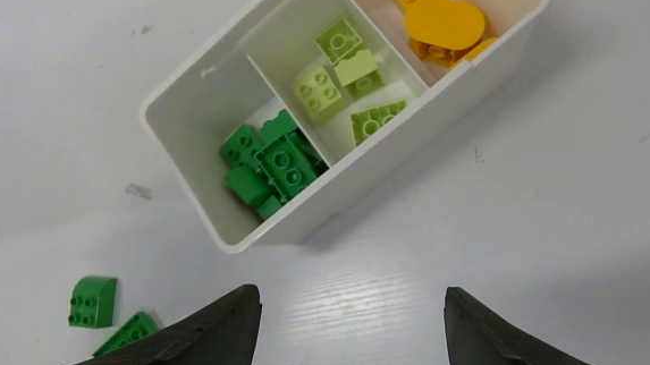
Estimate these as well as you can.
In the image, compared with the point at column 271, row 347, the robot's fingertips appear higher.
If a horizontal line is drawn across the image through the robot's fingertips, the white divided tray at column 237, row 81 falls above it.
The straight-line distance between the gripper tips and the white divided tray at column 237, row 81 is 10.8 inches.
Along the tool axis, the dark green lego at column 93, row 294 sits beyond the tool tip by 5.5 inches.
